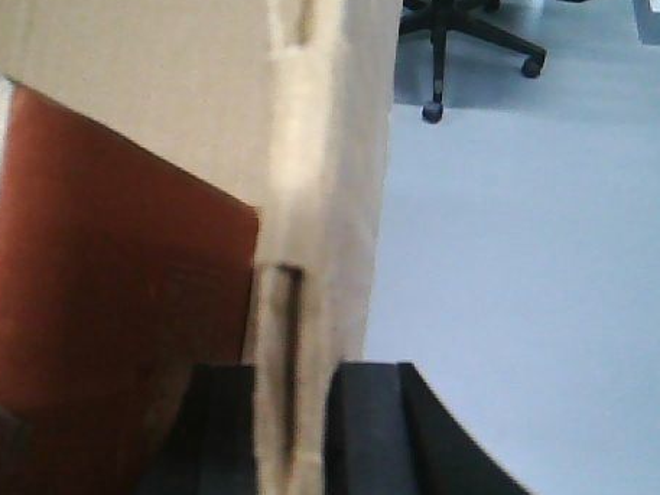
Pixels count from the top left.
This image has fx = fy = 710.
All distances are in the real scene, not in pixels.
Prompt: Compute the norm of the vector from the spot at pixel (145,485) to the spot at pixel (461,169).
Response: Somewhere around 145.1 centimetres.

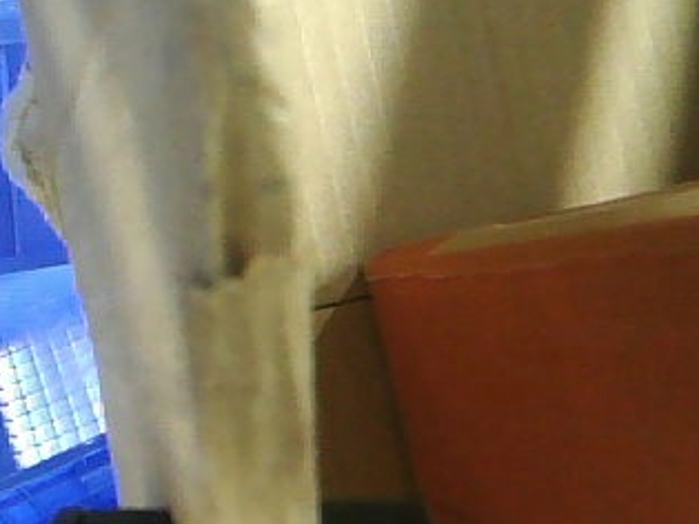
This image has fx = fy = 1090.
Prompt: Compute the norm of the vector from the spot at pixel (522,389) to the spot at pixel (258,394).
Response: Somewhere around 11.9 centimetres.

